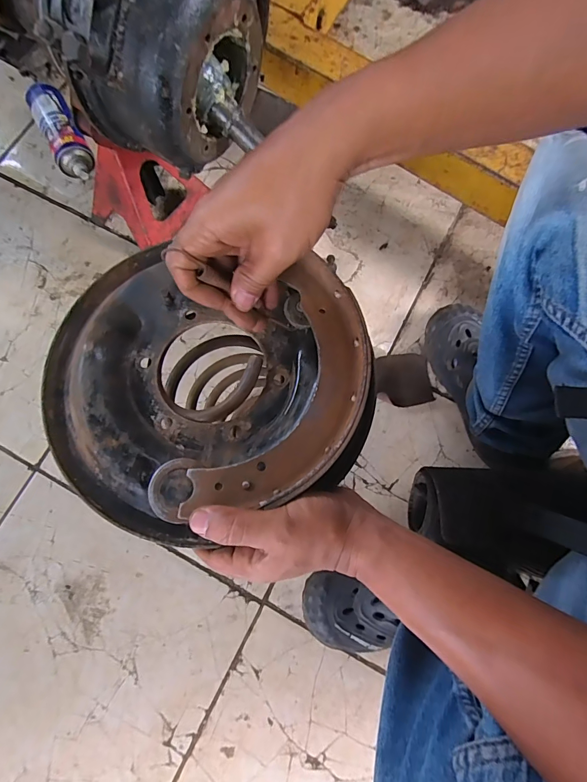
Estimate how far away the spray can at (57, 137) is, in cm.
70.2
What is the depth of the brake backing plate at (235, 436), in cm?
31.0
